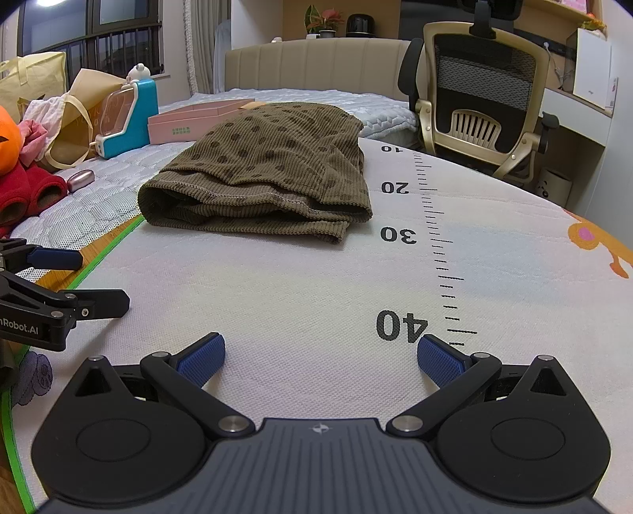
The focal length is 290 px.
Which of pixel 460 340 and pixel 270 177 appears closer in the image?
pixel 460 340

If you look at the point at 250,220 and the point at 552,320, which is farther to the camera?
the point at 250,220

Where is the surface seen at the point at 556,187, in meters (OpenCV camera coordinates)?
(1.402, -0.474, 1.286)

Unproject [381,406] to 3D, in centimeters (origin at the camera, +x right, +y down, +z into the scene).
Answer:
(2.9, 6.6, 12.6)

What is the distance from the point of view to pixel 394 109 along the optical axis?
923 millimetres

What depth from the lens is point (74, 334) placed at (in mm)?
146

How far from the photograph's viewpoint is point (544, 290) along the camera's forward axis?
182mm

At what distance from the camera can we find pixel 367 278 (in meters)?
0.198

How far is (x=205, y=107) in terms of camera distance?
2.123 feet

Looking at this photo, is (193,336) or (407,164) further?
(407,164)

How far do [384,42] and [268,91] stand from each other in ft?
2.268

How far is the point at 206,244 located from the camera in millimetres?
229

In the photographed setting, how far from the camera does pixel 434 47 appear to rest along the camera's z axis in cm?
78.6

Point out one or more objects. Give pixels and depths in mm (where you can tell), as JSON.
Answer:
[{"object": "mat", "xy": [317, 285], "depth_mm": 192}, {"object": "mesh office chair", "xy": [483, 91]}, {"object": "blue plastic case", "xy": [131, 119], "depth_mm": 501}, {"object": "garment", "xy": [261, 178], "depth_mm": 243}, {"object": "pink box", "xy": [194, 123], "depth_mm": 514}]

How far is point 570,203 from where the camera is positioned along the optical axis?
4.111 ft

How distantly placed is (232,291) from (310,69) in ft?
5.486

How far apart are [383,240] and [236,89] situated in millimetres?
2002

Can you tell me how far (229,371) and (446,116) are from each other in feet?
3.756
